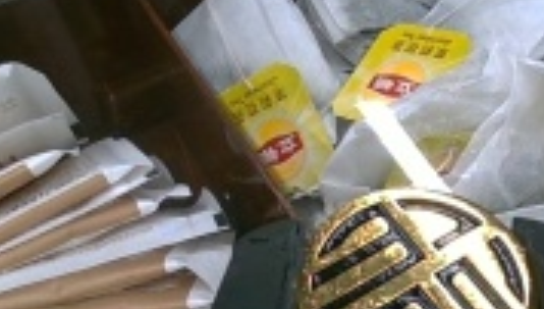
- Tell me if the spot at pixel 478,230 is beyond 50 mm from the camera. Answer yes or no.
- Yes
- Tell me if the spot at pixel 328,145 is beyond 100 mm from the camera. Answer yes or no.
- Yes
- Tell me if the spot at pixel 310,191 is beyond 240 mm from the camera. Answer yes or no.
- No
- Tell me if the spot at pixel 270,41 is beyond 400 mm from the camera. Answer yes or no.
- No
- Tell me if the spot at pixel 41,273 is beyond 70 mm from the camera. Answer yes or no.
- Yes
